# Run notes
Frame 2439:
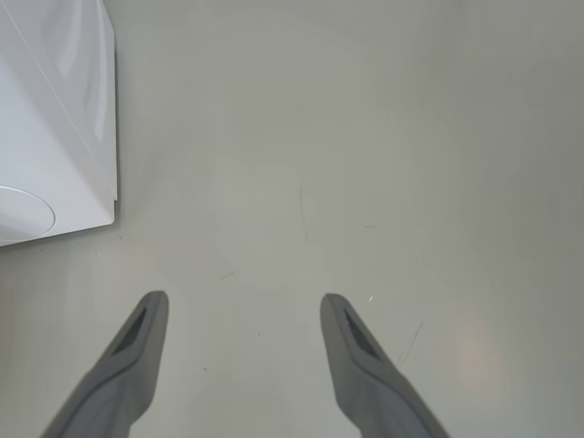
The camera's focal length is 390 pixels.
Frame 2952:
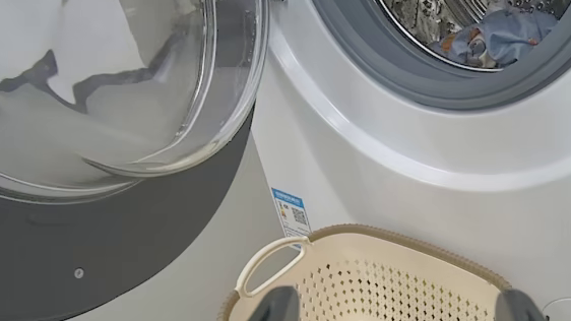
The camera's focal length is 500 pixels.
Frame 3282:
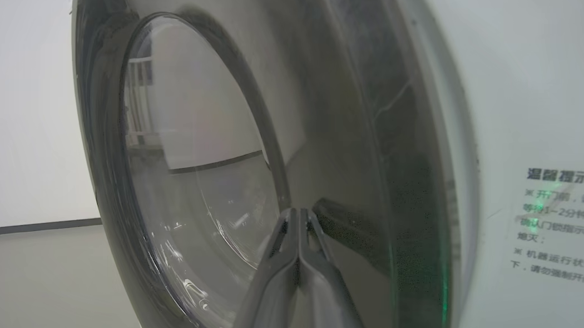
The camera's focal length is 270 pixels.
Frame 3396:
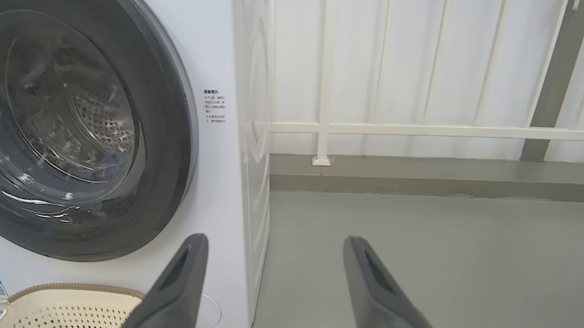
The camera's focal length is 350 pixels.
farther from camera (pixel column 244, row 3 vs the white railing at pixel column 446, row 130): the white railing at pixel column 446, row 130
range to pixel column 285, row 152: 137.1cm
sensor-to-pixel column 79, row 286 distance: 57.9cm
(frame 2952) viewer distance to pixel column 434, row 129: 47.4cm
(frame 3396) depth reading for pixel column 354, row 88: 129.3cm
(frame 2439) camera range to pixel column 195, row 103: 54.1cm
